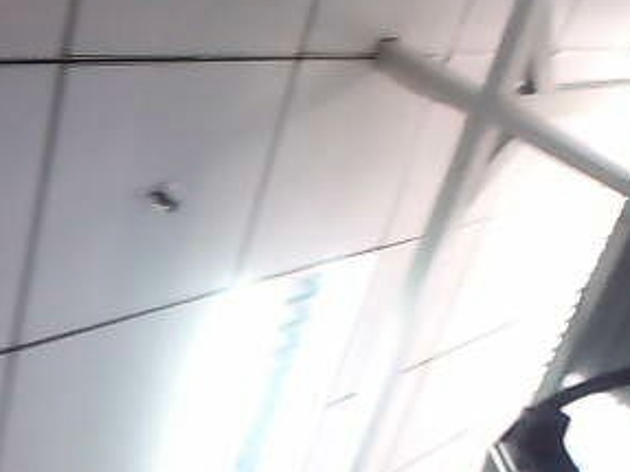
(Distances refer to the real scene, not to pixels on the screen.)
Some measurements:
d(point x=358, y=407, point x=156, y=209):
0.83 metres
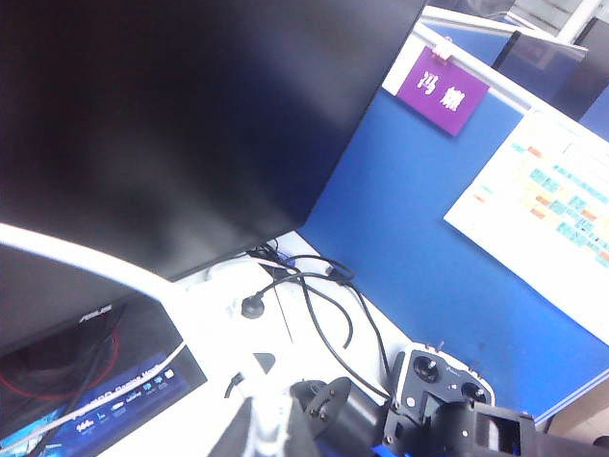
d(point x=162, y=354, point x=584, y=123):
1.58 metres
